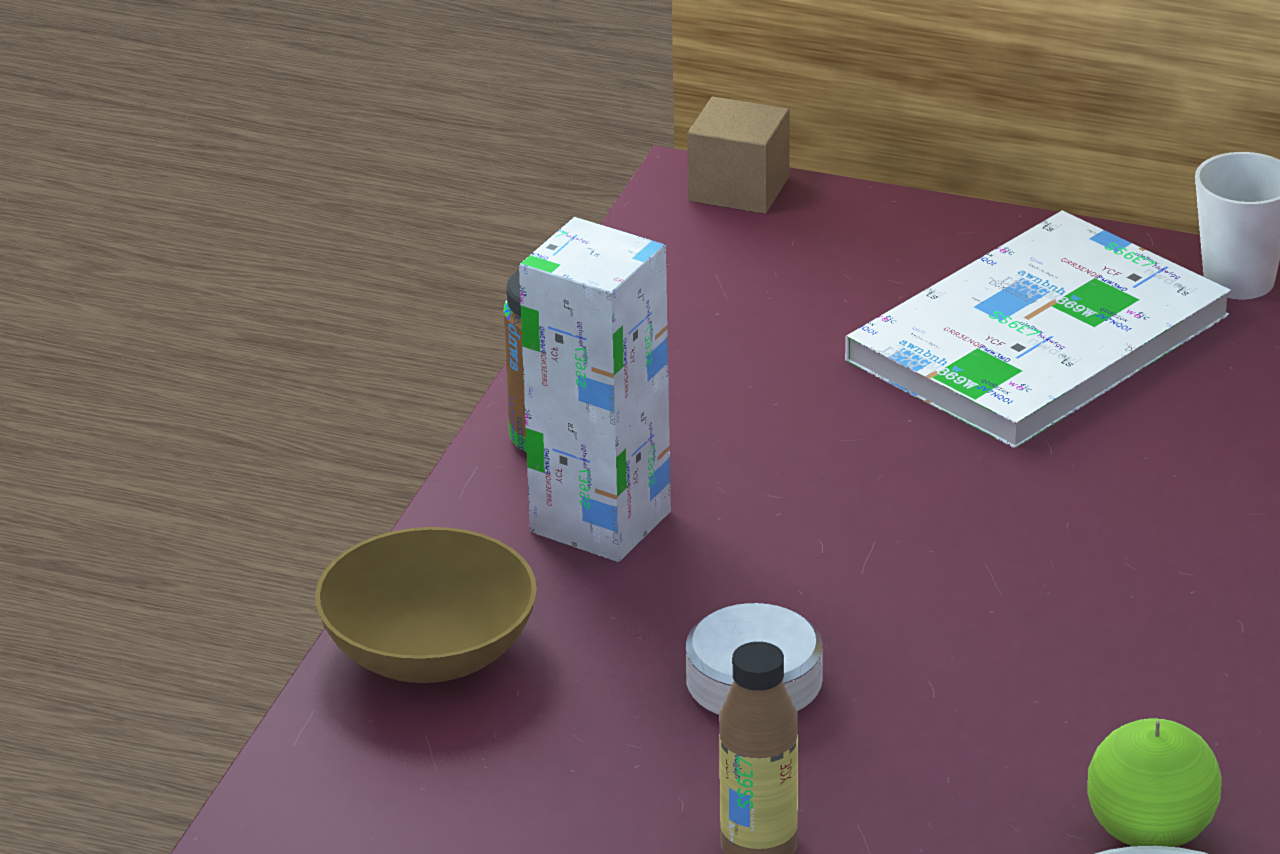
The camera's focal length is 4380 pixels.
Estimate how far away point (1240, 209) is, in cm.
304.7
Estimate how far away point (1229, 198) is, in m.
3.11
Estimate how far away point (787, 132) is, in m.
3.22
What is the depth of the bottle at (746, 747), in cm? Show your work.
Actual size ≈ 4.5 cm
Opposite edges: (719, 747), (797, 747)
Size in the image = 797 − 719 = 78 px
Depth = focal length × actual size ÷ size in the image = 4380 × 4.5 ÷ 78 = 252.7 cm
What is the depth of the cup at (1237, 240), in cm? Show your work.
Actual size ≈ 10.4 cm
Opposite edges: (1237, 152), (1237, 298)
Size in the image = 298 − 152 = 146 px
Depth = focal length × actual size ÷ size in the image = 4380 × 10.4 ÷ 146 = 312.0 cm
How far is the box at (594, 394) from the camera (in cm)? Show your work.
Actual size ≈ 22.1 cm
Opposite edges: (591, 222), (598, 554)
Size in the image = √((598 − 591)² + (554 − 222)²) = 332 px
Depth = focal length × actual size ÷ size in the image = 4380 × 22.1 ÷ 332 = 291.6 cm
